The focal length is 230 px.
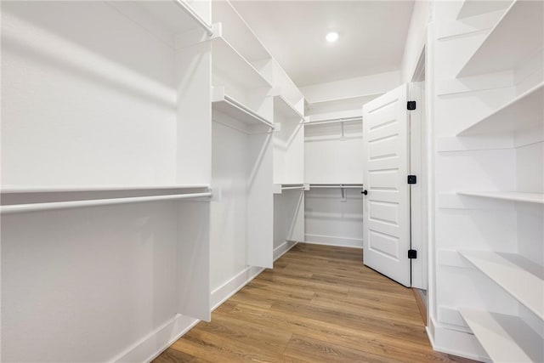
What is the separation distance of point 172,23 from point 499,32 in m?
1.60

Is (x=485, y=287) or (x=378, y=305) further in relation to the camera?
(x=378, y=305)

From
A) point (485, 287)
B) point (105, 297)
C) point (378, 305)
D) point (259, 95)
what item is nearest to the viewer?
point (105, 297)

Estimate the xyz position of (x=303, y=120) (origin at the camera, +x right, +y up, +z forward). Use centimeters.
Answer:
(45, 87, 333)

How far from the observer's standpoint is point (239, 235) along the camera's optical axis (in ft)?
7.52

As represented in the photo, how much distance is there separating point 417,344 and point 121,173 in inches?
79.9

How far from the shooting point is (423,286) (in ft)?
7.39

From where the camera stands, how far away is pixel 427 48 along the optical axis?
5.06 feet

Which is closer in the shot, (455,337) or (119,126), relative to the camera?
(119,126)

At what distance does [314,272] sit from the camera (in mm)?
2691

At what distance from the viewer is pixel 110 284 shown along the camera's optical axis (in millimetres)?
1147

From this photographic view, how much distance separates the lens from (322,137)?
3.84 meters

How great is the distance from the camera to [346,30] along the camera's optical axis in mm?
2553

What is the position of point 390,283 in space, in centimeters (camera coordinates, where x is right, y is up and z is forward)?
(123, -106, 242)

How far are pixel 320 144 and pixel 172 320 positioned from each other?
314cm

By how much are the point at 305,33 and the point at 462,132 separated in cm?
200

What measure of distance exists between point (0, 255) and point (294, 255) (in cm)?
292

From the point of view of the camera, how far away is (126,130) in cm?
121

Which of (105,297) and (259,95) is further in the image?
(259,95)

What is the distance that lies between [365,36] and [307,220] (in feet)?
8.85

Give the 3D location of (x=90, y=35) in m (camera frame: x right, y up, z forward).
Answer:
(-0.82, 0.66, 1.05)

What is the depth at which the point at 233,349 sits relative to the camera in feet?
4.75

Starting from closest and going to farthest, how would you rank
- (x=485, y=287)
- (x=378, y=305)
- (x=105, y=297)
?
(x=105, y=297), (x=485, y=287), (x=378, y=305)
